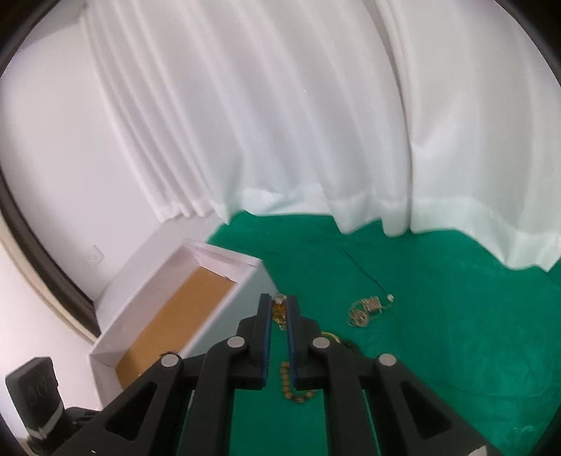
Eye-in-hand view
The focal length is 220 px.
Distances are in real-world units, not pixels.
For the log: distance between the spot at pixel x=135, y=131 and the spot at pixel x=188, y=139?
About 43.3 cm

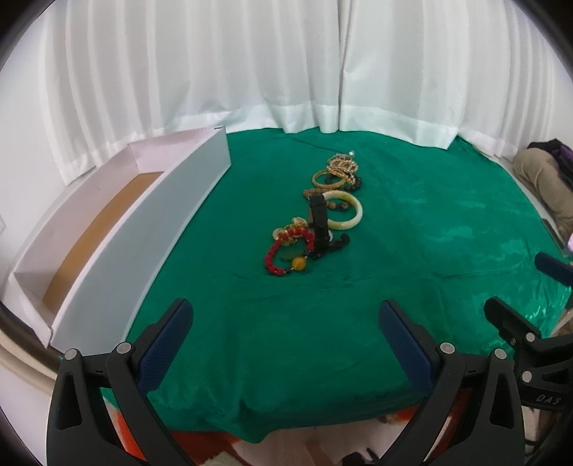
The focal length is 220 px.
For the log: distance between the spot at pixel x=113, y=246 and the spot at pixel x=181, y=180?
About 15.2 cm

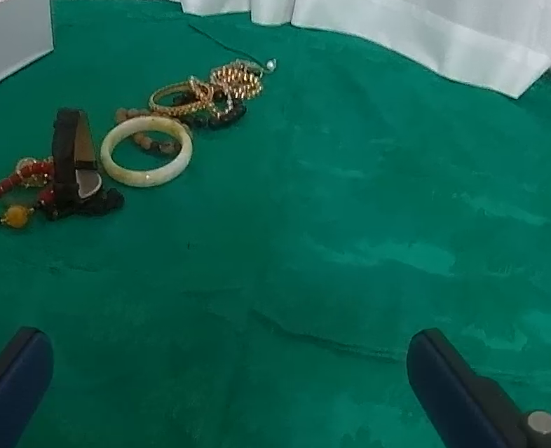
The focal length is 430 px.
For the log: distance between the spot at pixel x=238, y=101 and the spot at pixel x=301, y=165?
About 11.7 cm

